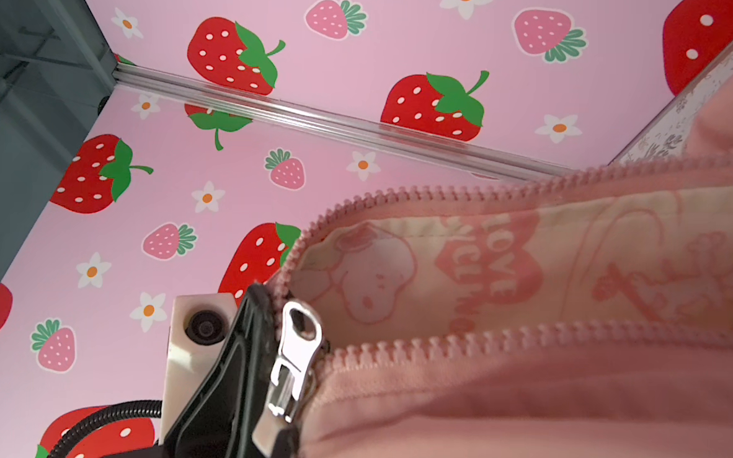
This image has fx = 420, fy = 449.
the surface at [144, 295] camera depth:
665 mm.
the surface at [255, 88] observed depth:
795 mm.
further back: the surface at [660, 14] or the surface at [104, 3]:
The surface at [104, 3].
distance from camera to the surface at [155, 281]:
675 mm.
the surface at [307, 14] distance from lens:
627 mm.
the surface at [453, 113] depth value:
732 mm.
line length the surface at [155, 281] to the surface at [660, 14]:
776 mm.
